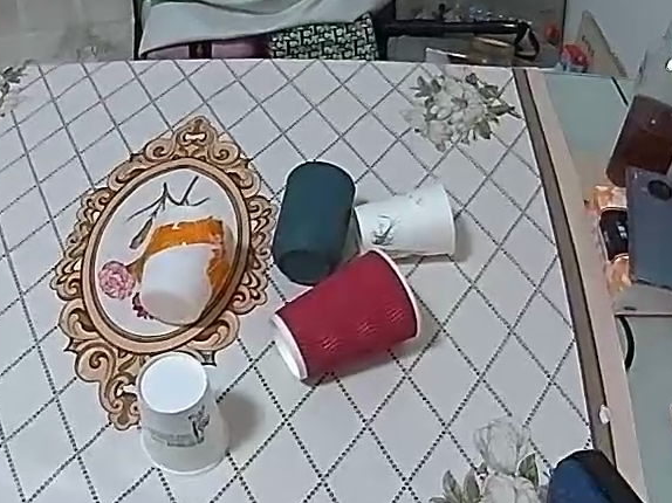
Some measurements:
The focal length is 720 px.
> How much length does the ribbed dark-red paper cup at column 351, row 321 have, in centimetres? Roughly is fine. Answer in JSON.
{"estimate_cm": 14}
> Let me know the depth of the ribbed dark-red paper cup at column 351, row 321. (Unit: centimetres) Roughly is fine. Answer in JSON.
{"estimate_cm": 66}
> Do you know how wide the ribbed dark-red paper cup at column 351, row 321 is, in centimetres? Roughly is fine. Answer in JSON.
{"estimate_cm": 8}
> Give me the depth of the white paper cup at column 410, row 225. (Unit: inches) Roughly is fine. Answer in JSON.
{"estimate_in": 31}
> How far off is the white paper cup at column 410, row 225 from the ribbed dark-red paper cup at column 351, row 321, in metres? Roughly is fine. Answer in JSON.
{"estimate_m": 0.17}
